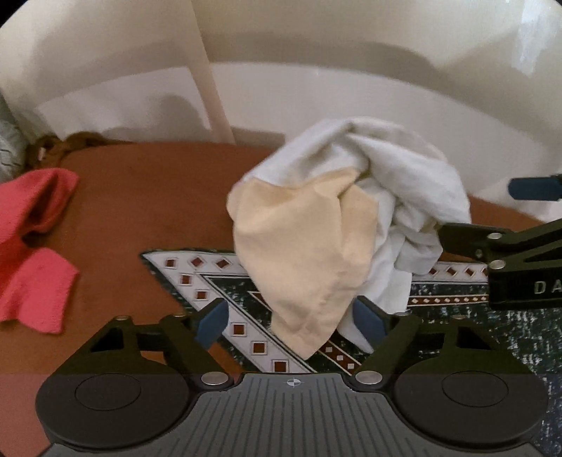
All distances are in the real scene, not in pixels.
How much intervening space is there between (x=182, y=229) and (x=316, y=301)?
0.15 metres

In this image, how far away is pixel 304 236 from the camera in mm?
167

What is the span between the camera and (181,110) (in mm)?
289

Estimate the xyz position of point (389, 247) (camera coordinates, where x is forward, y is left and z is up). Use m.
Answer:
(0.187, -0.074, -0.005)

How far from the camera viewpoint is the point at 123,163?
0.981ft

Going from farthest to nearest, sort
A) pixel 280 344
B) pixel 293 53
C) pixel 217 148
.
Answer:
pixel 217 148, pixel 293 53, pixel 280 344

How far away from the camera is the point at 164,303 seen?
19.6 cm

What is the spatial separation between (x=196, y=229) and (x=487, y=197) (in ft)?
1.24

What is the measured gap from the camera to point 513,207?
290mm

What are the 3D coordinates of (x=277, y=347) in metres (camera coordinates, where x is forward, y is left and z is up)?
(0.182, 0.010, -0.079)

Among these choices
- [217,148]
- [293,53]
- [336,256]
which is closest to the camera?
[336,256]

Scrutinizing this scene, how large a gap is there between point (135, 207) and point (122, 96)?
17.5 centimetres

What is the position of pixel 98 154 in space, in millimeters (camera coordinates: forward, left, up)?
(316, 301, 134)

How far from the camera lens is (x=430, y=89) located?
8.14 inches

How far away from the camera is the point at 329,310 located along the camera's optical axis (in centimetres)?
15.9

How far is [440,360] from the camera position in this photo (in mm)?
62

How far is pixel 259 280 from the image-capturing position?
175 millimetres

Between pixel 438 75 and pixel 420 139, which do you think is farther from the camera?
pixel 438 75

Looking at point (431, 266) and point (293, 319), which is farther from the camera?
point (431, 266)

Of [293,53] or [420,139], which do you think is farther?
[293,53]

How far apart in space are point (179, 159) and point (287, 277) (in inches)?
9.13

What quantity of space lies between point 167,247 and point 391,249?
0.19 m

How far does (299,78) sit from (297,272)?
201mm
